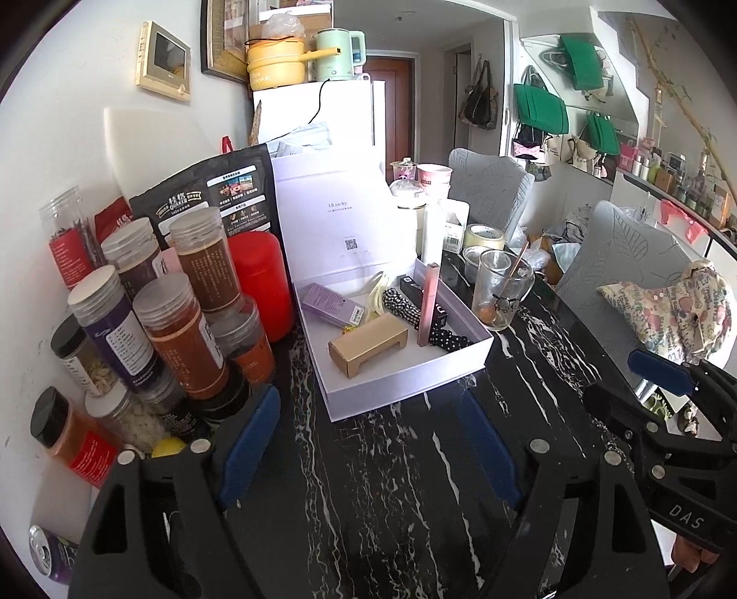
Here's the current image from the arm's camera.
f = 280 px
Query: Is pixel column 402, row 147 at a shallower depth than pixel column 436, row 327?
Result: No.
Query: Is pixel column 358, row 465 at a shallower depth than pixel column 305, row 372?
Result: Yes.
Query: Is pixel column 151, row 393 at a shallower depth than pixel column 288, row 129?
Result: Yes.
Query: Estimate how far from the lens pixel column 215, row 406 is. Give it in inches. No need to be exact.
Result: 10
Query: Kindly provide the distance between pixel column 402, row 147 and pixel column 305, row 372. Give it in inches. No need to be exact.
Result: 159
